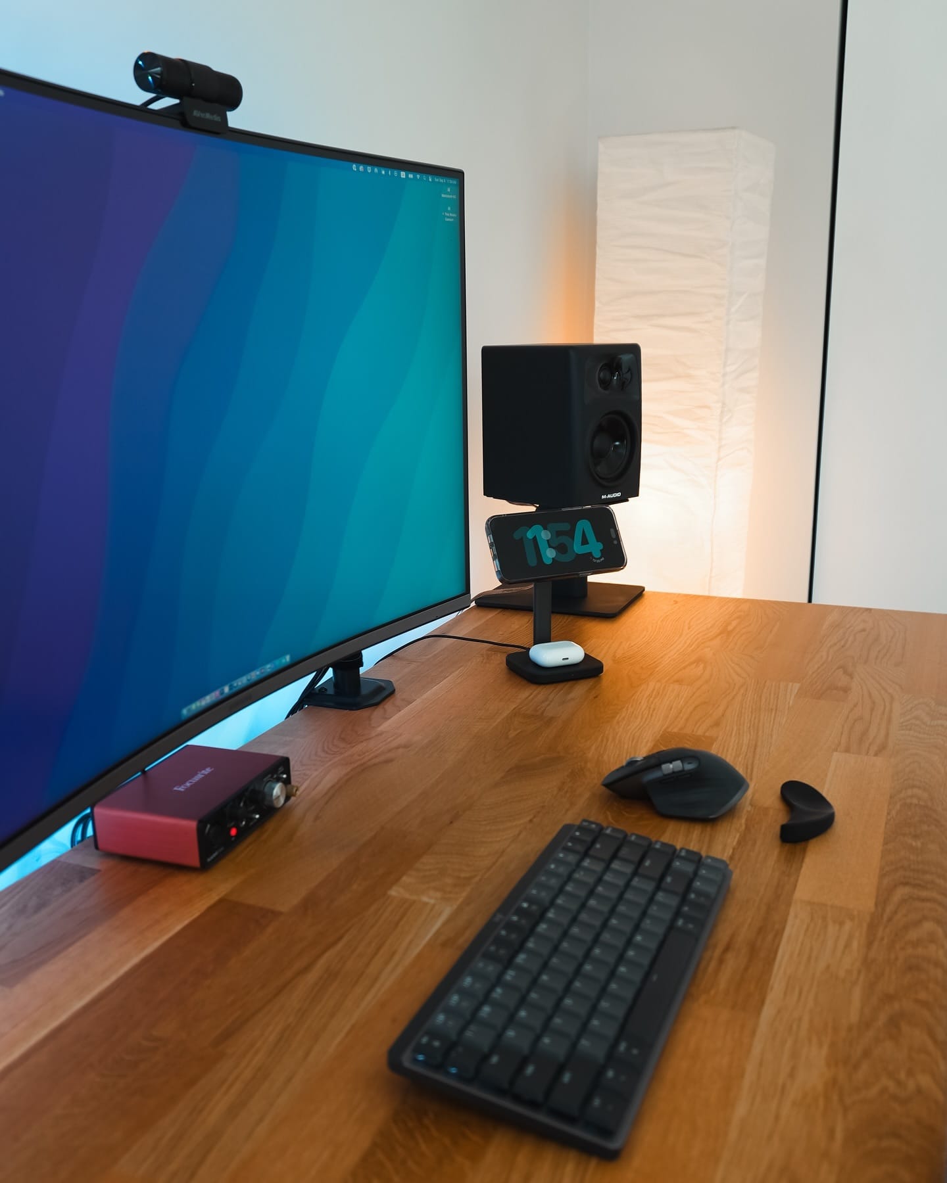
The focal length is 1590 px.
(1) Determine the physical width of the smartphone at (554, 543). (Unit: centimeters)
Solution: Approx. 7 cm
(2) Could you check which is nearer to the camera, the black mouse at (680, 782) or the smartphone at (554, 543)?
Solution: The black mouse
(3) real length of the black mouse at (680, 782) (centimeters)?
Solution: Approx. 12 cm
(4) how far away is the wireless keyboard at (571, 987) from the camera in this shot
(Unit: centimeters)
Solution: Approx. 106 cm
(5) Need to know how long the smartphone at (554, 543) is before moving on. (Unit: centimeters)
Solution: Approx. 13 cm
